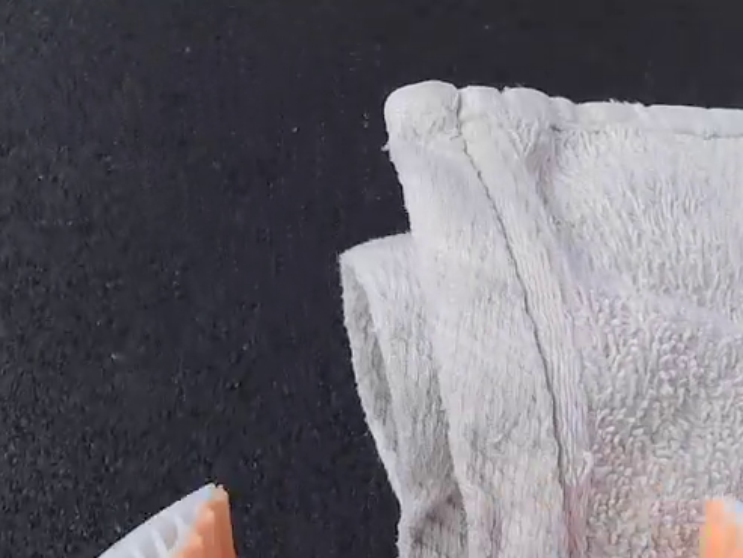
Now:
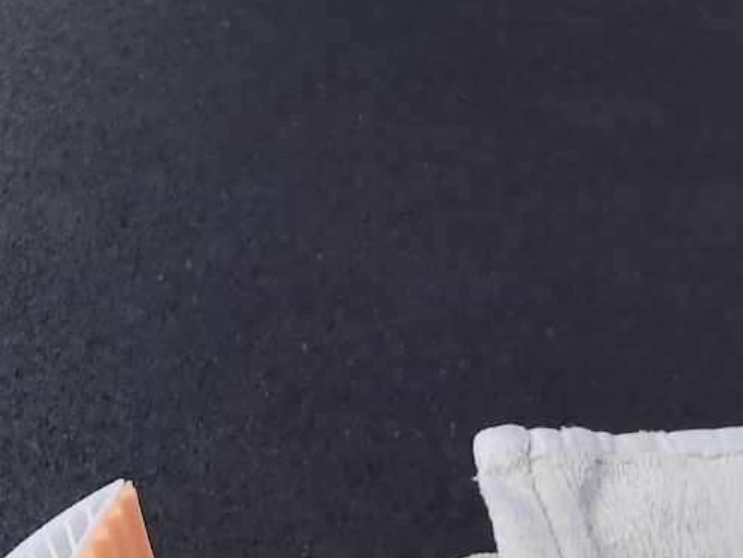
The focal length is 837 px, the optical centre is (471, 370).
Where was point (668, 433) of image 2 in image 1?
[647, 106]
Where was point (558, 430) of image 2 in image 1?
[499, 90]
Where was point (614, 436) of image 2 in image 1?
[576, 104]
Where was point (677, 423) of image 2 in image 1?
[659, 99]
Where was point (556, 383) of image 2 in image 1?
[502, 50]
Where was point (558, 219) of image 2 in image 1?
out of view
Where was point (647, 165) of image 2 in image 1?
out of view
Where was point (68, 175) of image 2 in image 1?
out of view
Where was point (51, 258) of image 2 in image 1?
out of view
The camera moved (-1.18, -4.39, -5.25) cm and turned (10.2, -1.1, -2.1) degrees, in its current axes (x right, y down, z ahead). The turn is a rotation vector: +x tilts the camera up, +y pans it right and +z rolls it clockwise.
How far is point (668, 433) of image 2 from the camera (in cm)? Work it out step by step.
Match in image 1: (647, 106)
Lens distortion: too large to triangulate
Depth ~ 23.2 cm
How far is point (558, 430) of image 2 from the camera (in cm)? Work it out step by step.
Match in image 1: (499, 90)
Lens distortion: too large to triangulate
Depth ~ 22.6 cm
